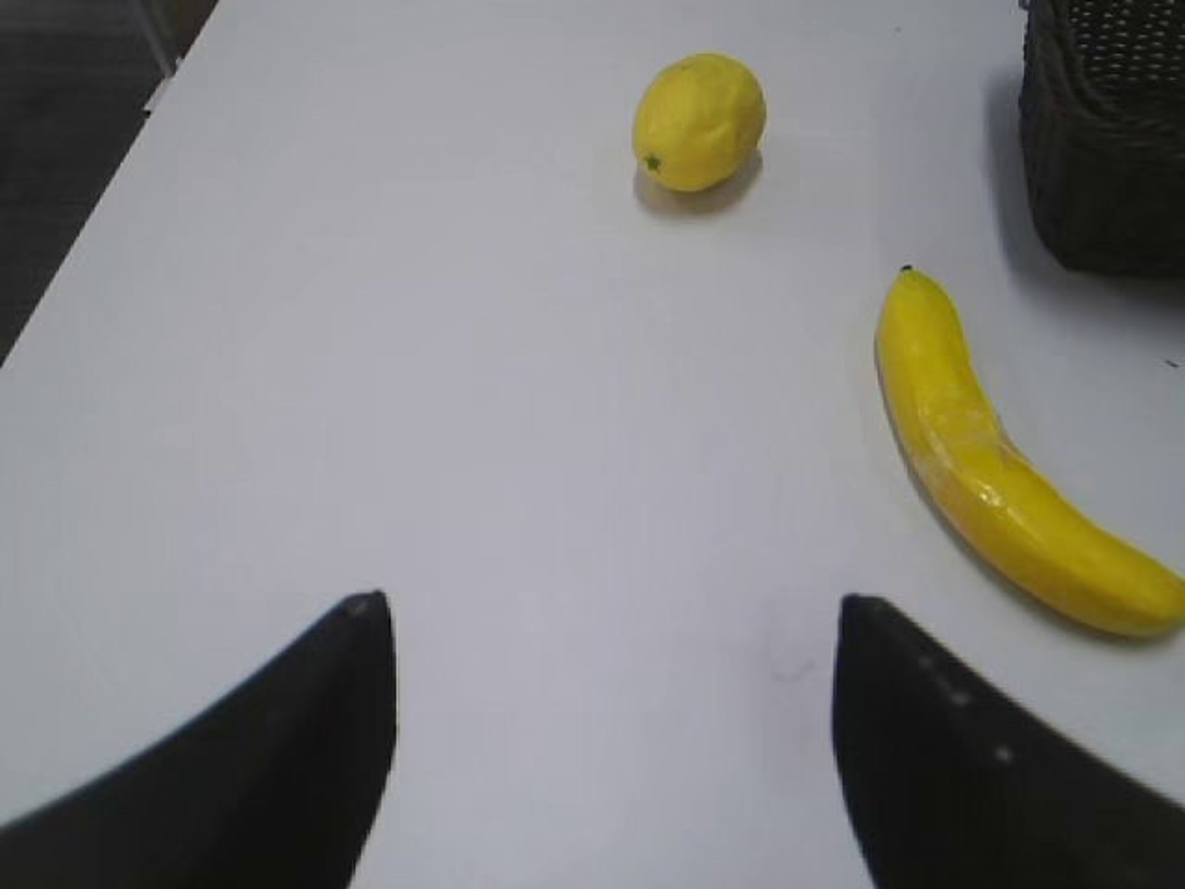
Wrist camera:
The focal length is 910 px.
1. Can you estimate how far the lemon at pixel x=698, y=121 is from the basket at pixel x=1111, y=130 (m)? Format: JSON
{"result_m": 0.182}
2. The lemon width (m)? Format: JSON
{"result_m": 0.073}
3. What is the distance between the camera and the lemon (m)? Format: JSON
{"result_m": 0.448}
